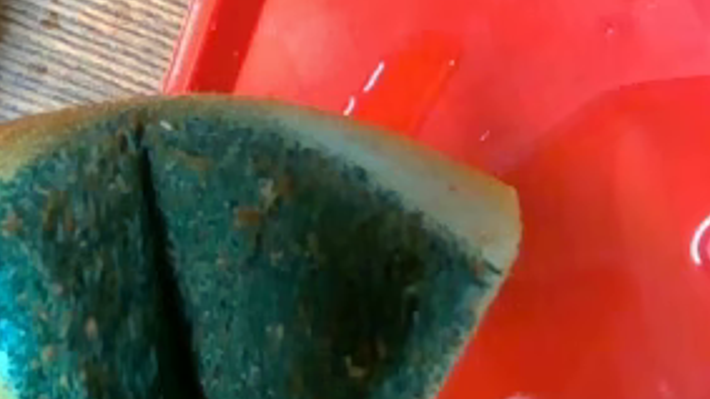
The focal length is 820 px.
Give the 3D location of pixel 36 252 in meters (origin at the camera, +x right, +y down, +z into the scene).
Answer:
(-0.027, 0.004, 0.065)

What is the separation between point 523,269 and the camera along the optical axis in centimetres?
18.2

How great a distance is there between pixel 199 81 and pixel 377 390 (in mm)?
96

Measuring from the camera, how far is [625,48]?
0.568ft

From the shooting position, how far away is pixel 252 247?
0.07 m

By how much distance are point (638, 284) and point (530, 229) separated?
2.8 centimetres

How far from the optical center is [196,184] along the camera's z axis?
0.07 meters

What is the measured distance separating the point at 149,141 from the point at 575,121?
0.12 m

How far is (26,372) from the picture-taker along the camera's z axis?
0.07m

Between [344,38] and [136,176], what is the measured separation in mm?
96

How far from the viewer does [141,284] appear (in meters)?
0.07

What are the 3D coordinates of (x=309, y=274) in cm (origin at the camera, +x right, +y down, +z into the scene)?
(-0.4, 0.6, 7.1)

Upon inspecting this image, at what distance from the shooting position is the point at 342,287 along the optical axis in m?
0.07

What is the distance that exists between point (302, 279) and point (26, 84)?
10.5cm

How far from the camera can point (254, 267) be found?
0.230 ft

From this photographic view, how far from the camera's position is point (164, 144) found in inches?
2.78

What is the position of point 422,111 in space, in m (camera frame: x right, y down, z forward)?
(0.013, -0.017, 0.168)
